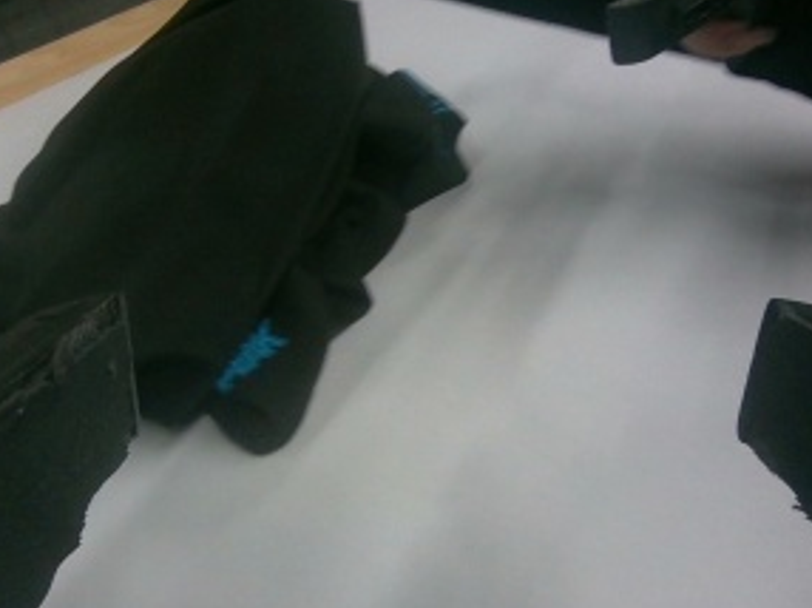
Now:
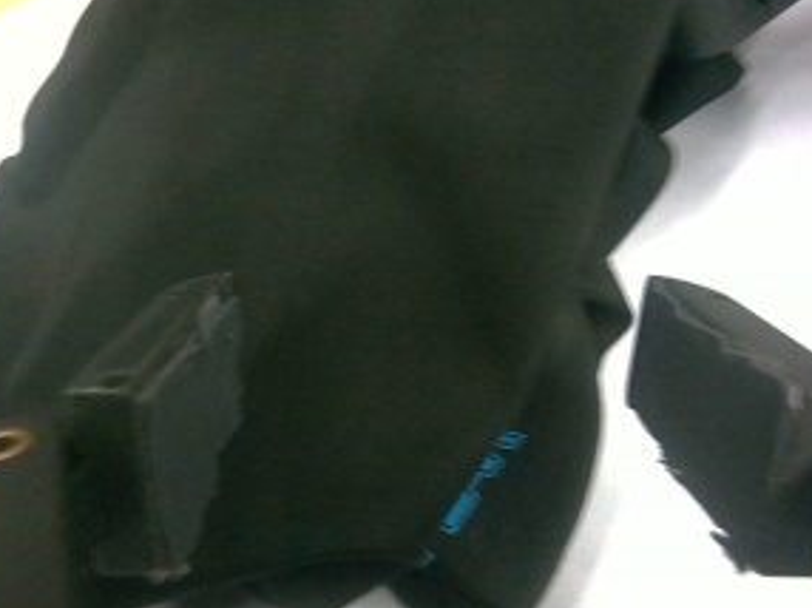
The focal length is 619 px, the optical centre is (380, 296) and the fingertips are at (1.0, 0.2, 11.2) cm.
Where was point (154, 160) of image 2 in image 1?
[92, 207]
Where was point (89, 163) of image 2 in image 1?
[58, 203]
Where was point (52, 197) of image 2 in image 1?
[31, 226]
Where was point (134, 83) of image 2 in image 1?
[86, 166]
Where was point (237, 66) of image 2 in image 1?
[147, 152]
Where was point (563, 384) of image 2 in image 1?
[306, 318]
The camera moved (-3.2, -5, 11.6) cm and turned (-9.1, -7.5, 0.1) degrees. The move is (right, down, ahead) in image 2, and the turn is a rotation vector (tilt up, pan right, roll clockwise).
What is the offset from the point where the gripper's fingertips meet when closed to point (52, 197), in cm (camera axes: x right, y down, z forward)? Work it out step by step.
Match in image 1: (31, 226)
Lens distortion: small
Without the rotation = (31, 226) rotated by (9.1, 7.5, -0.1) degrees = (122, 132)
Disparity in x = 122 - 52 = 70 px
Pixels from centre = 122 - 380 = -258 px
Depth = (focal length * move right - pixels from centre * move ahead) / disparity = (619 * (-3.2) - (-258) * 11.6) / 70 = (-1980.8 - (-2992.8)) / 70 = 1012 / 70 = 14.5 cm
Right of the camera = (x - centre x) * depth / focal length = (52 - 380) * 14.5 / 619 = -7.7 cm
Down from the camera = (y - centre y) * depth / focal length = (197 - 296) * 14.5 / 619 = -2.3 cm
From the fingertips = (right, down, depth) - fingertips = (-7.7, -2.3, 14.5) - (1.0, 0.2, 11.2) = (-8.7, -2.5, 3.3) cm
Between the fingers? no
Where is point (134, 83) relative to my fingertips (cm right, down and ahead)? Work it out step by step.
Match in image 1: (86, 166)
Lens distortion: small, but there's too little parallax to triangulate reliably
Depth by eye ≈ 14.6 cm
Right of the camera = (x - centre x) * depth / focal length = (134 - 380) * 14.6 / 619 = -5.8 cm
Down from the camera = (y - centre y) * depth / focal length = (83 - 296) * 14.6 / 619 = -5.0 cm
From the fingertips = (right, down, depth) - fingertips = (-5.8, -5.0, 14.6) - (1.0, 0.2, 11.2) = (-6.8, -5.2, 3.4) cm
Between the fingers? no
